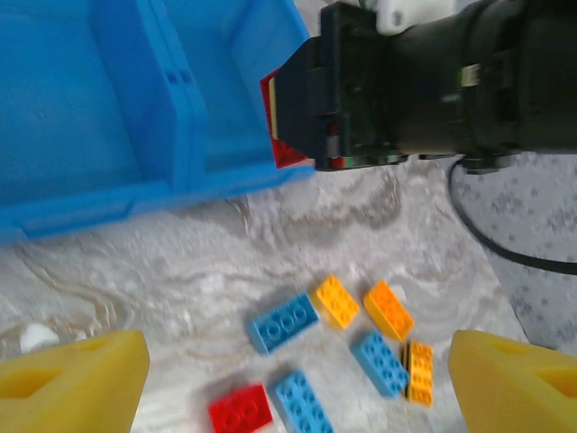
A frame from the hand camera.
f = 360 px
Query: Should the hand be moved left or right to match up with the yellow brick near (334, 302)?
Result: right
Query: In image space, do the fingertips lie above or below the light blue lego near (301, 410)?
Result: above
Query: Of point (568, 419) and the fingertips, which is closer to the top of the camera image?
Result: the fingertips
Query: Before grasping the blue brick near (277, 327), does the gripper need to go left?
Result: yes
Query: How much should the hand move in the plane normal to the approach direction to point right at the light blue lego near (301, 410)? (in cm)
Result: right 0.5cm, down 20.6cm
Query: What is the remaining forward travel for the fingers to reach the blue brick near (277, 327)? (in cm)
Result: 17.4cm
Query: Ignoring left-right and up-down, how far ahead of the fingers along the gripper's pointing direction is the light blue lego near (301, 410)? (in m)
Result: 0.130m
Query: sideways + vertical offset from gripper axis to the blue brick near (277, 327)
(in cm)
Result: left 1.7cm, down 15.3cm
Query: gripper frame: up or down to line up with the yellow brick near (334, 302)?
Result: down
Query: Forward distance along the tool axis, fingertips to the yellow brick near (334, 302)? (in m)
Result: 0.217m
